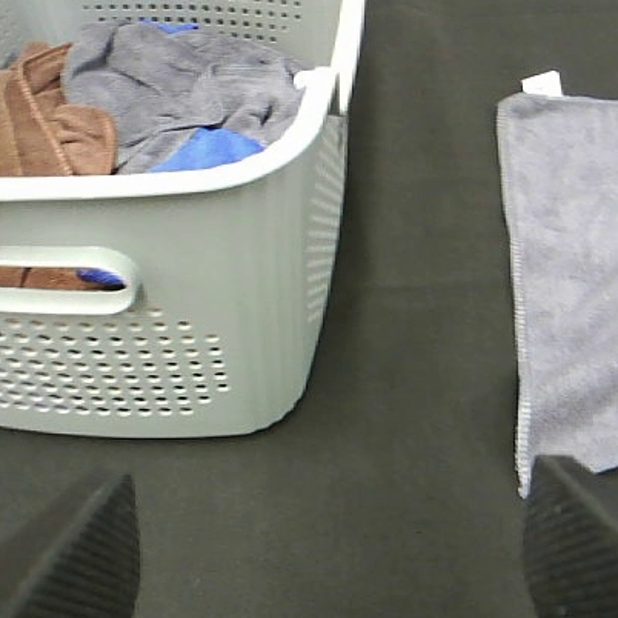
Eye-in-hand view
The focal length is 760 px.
**Question:** what is distance of the pale grey perforated plastic basket at (199, 349) to the camera
**Answer:** 33.0 cm

**Question:** what is distance of the brown cloth at (22, 129) to the camera
**Answer:** 46.7 cm

**Question:** Before grasping the brown cloth at (22, 129), what lateral and vertical alignment move is needed?
**Answer:** 17.9 cm left, 1.3 cm up

**Question:** Relative to where the hand is now, is the pale grey perforated plastic basket at (199, 349) left or right?
**Answer:** left

